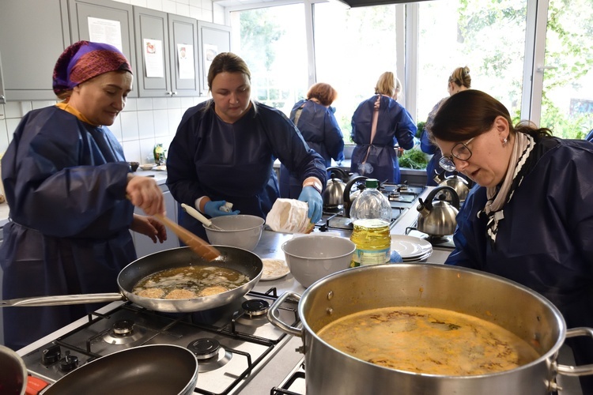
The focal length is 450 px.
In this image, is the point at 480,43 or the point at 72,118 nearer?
the point at 72,118

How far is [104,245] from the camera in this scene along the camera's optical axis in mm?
1688

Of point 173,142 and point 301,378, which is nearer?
point 301,378

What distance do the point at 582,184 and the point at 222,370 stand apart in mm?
1058

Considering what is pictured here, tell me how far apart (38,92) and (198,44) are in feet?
6.19

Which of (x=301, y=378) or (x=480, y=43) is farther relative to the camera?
(x=480, y=43)

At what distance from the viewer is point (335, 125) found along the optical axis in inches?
187

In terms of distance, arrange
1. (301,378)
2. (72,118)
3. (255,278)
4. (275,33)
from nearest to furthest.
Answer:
(301,378)
(255,278)
(72,118)
(275,33)

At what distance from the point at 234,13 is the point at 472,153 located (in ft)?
17.1

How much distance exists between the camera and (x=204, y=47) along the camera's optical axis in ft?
15.6

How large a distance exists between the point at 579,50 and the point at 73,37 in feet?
15.1

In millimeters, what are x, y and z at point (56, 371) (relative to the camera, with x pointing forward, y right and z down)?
(1027, -547, 398)

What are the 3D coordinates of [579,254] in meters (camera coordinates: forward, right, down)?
(1.26, 0.79, 0.16)

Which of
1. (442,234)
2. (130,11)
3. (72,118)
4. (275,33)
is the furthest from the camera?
(275,33)

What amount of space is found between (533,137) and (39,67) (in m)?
3.20

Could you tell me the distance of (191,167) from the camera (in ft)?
7.79

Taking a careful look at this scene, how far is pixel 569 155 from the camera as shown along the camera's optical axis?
1.28 meters

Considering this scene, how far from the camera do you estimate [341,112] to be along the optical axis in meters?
5.82

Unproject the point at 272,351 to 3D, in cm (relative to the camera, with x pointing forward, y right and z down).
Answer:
(110, -6, 38)

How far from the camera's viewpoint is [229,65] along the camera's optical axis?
2117mm

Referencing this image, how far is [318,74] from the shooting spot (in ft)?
19.2

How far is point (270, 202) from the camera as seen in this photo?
251cm

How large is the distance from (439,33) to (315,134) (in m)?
1.90
